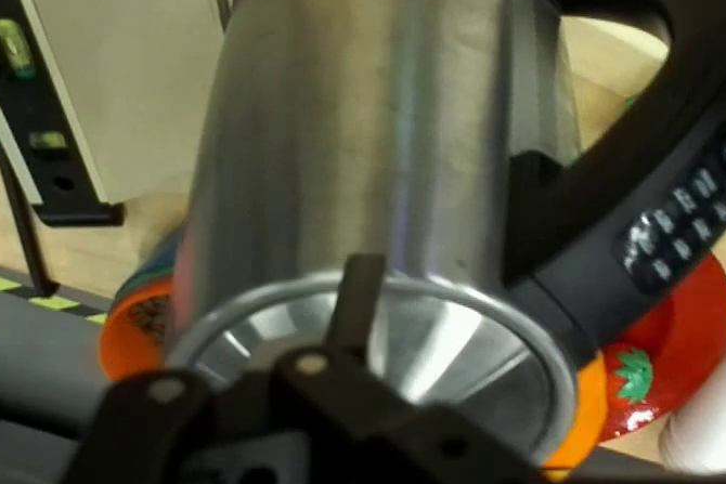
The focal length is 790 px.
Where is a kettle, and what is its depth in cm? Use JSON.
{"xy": [389, 143], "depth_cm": 22.0}
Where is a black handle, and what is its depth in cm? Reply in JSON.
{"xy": [692, 138], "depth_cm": 20.8}
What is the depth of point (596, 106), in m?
0.426
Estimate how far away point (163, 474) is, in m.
0.090
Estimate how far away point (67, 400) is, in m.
2.256
